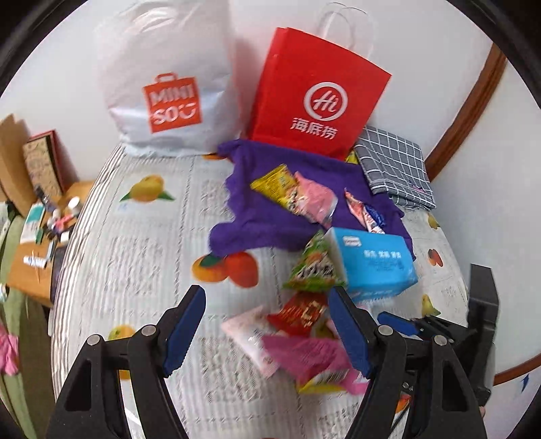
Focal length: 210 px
Quick one: the surface at 163,346 or the surface at 106,320, which is farther out from the camera? Reply in plain English. Answer: The surface at 106,320 is further.
From the camera, how far is the surface at 388,345, in inches? Reply in plain English. Answer: I'd say 2.4 inches.
closest to cam between the surface at 114,280 and the surface at 257,58? Reply in plain English. Answer: The surface at 114,280 is closer.
Of the two, the surface at 227,152 and the surface at 338,363, which is closest to the camera? Reply in plain English. Answer: The surface at 338,363 is nearer the lens.
